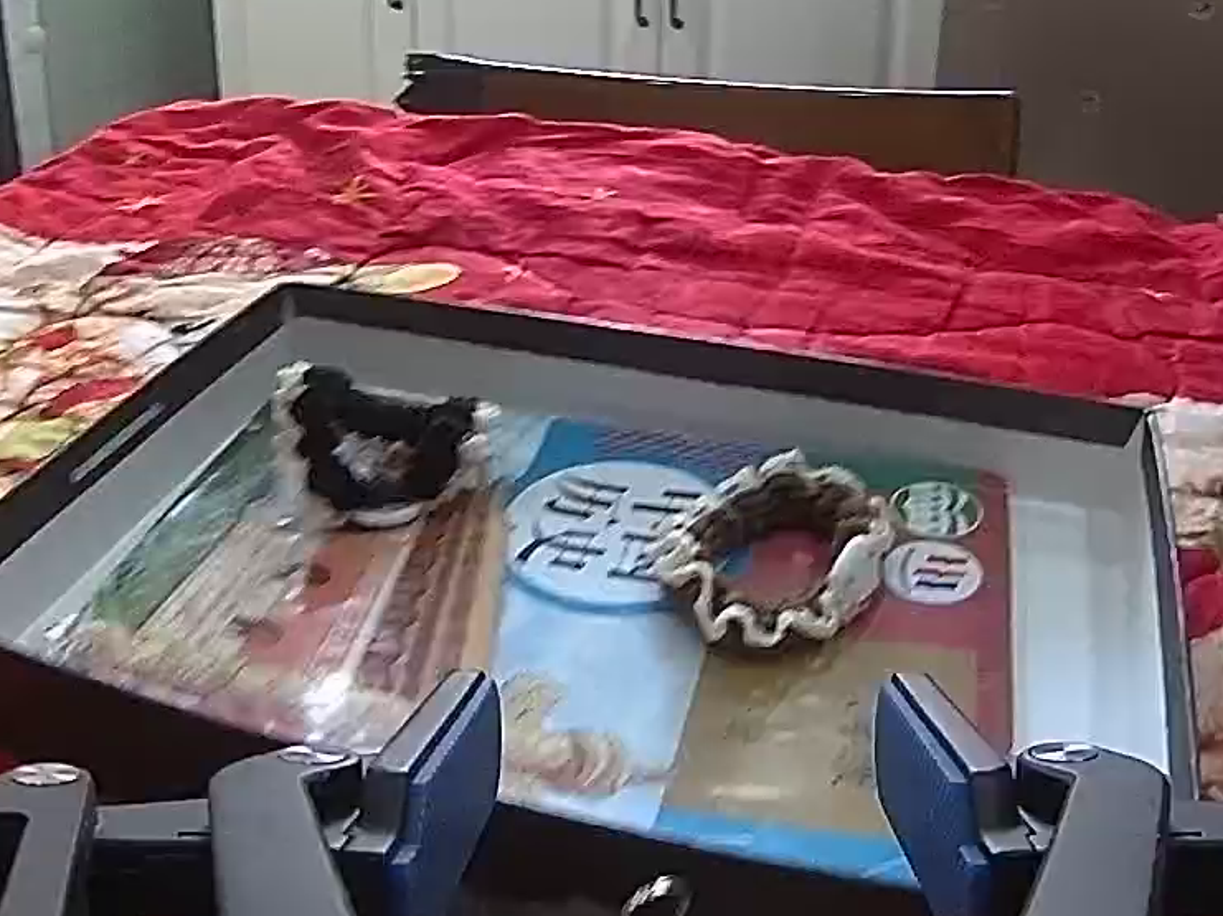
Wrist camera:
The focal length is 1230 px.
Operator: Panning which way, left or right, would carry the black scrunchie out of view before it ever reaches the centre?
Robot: right
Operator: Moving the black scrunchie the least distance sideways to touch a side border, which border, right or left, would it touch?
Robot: left
